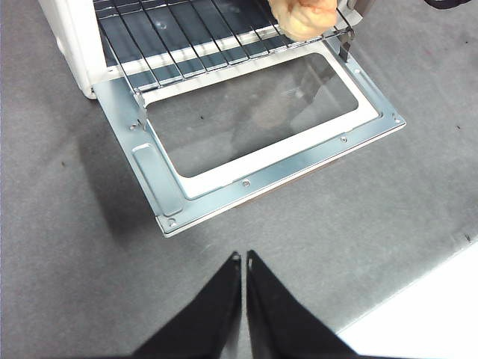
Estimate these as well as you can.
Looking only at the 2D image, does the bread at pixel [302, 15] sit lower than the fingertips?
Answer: no
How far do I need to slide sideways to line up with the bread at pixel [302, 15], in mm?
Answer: right by 53
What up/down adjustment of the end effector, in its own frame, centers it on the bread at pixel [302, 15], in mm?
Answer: up by 103
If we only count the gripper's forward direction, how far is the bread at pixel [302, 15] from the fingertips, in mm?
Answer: 227
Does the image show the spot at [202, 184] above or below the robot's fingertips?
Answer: above
